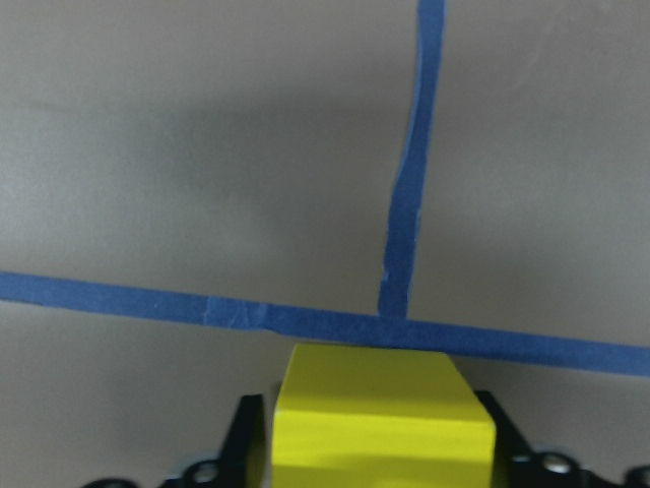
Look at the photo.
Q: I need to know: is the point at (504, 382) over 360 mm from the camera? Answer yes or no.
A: No.
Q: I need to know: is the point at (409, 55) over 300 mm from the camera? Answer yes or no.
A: No.
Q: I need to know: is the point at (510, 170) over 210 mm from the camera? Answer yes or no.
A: No.
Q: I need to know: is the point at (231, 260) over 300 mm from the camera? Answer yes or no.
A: No.
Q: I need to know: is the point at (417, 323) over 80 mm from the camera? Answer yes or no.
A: Yes.
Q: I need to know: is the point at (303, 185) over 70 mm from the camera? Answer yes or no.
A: Yes.
